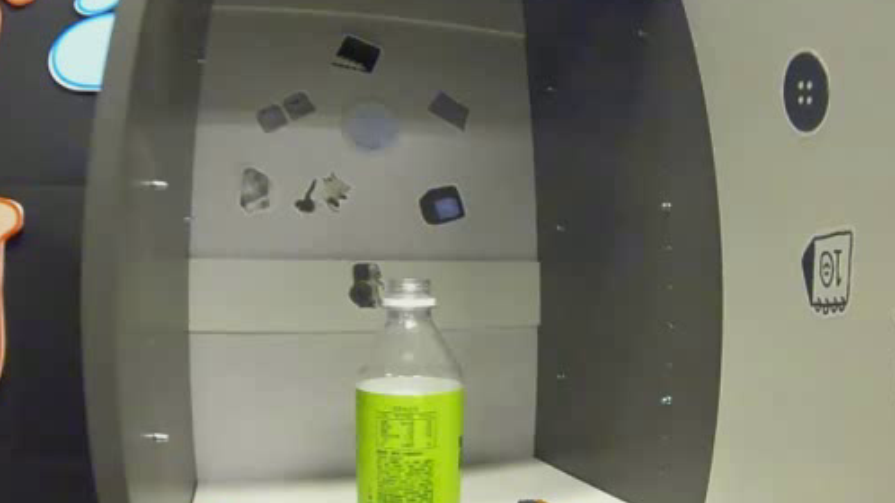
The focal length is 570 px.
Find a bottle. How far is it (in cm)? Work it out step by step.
Pixel: (412, 379)
Edges: (356, 429), (462, 429)
Span in pixels = 462 - 356 = 106 px
Actual span ~ 6.1 cm
Distance from the camera = focal length * actual span / span in pixels = 570 * 6.1 / 106 = 32.8 cm
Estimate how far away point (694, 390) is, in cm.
32.9
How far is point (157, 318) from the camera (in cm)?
32.9
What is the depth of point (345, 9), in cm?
54.6
